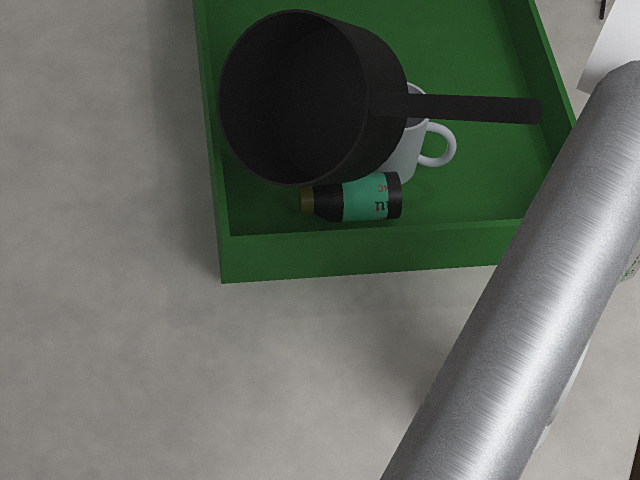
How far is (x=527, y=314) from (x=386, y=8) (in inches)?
31.76

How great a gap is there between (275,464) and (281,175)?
11.31 inches

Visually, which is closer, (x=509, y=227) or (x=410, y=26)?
(x=509, y=227)

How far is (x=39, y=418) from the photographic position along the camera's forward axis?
0.99m

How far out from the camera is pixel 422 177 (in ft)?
3.91

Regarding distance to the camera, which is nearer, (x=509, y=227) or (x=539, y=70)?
(x=509, y=227)

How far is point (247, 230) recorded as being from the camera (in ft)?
3.70

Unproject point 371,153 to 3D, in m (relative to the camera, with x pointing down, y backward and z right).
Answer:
(-0.084, -1.031, 0.050)

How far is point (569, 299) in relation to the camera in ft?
2.00

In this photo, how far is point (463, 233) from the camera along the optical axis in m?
1.08

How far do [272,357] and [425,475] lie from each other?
1.605 feet

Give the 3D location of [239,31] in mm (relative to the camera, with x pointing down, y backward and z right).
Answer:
(-253, -1290, -98)

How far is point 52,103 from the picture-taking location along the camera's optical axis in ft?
3.95

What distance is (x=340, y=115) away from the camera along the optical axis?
109.7 centimetres

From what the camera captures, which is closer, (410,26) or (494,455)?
(494,455)

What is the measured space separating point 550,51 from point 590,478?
0.49 meters

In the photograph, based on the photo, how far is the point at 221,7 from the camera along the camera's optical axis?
131.0 centimetres
